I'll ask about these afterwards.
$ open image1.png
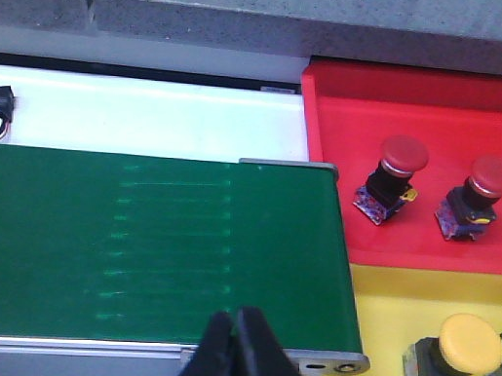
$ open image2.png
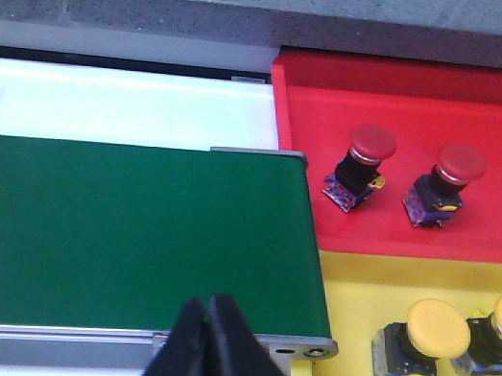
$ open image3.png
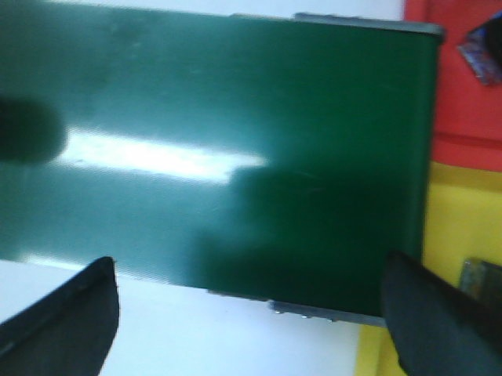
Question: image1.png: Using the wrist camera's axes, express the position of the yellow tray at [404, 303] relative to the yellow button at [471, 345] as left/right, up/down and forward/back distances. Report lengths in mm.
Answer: 5 left, 7 up, 99 forward

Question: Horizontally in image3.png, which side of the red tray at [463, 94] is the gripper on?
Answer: left

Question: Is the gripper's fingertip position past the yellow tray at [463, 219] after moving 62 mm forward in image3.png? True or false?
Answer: false

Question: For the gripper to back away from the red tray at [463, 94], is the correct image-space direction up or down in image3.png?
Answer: down

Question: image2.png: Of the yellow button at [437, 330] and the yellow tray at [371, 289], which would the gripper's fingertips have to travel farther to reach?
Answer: yellow tray

